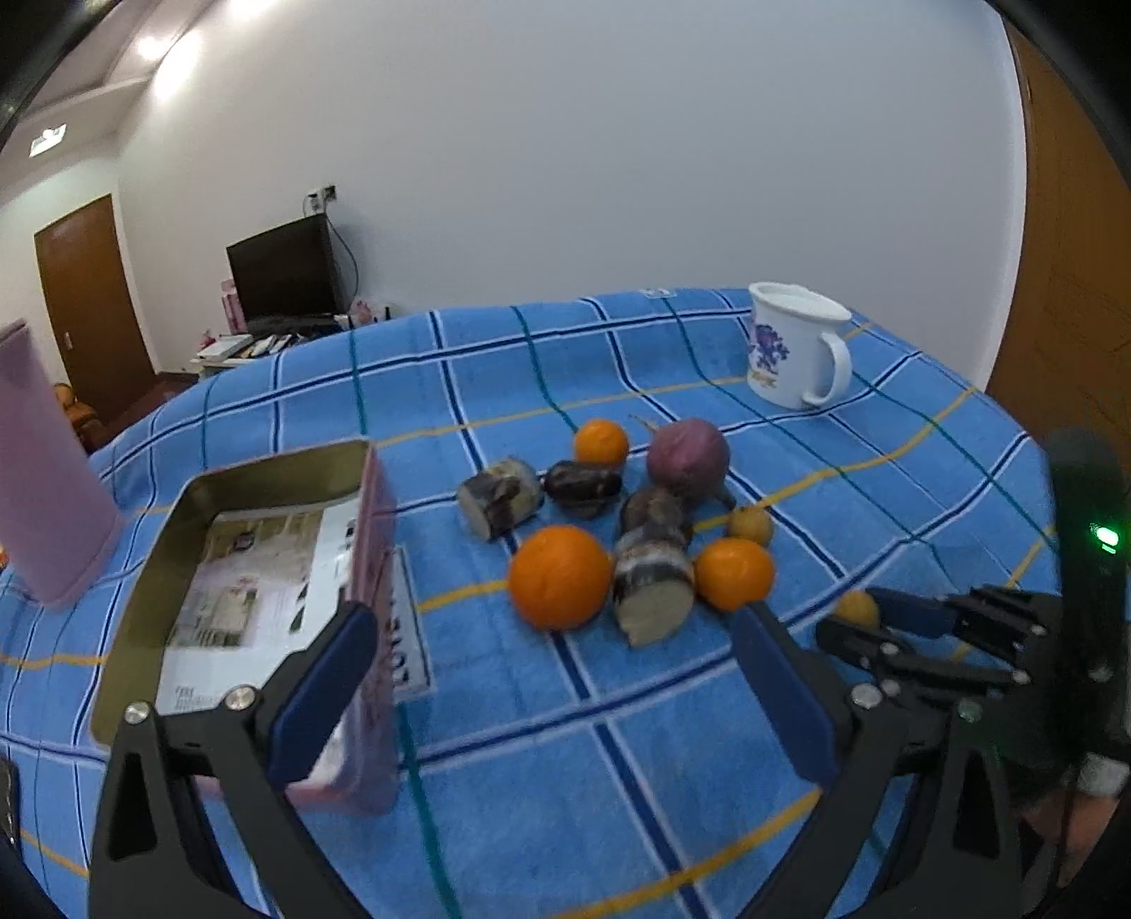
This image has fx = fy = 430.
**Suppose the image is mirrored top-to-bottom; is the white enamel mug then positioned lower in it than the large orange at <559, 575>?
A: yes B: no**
A

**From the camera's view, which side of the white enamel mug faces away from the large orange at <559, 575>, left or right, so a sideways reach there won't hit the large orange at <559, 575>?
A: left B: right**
B

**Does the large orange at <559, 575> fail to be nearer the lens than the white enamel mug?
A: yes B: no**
B

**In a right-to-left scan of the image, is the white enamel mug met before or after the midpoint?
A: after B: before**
B

